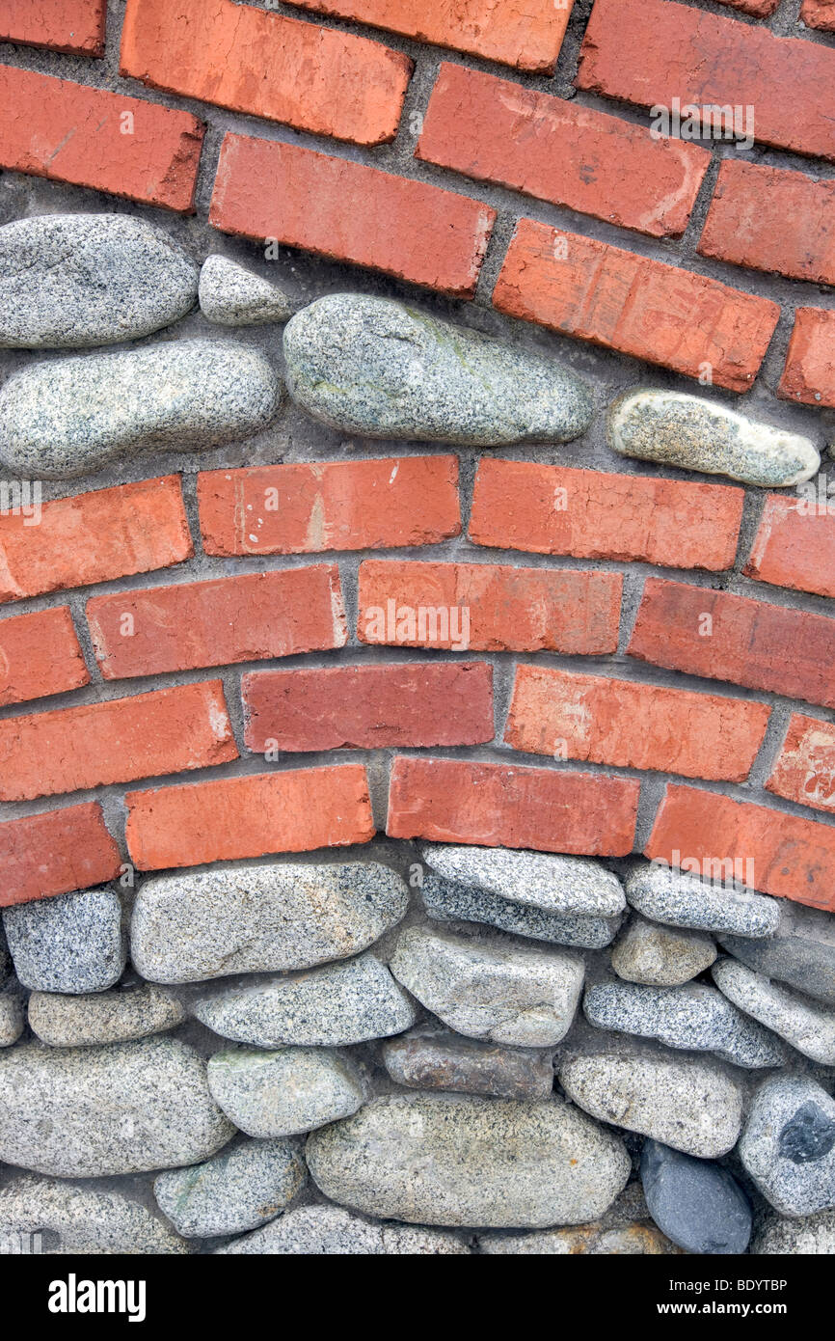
Find the real distance, not the image one, between the elongated stone located at column 423, row 377 and the red brick located at column 560, row 153. Round it. Answer: about 19 centimetres
What's the depth to the red brick located at column 560, row 153? Round it. Answer: about 88 centimetres
Camera-to-gray river stone located at column 471, row 1162 range? Round it. Answer: about 97 centimetres
What's the distance from my viewpoint to the elongated stone located at column 423, row 377? Round it. Answer: about 89 centimetres
Measure how far the gray river stone located at column 471, row 1162 and point column 234, row 197 are from each other. Round it. Answer: about 76 centimetres
What is the distance between the camera and point column 782, row 118? Round it. Answer: about 86 centimetres
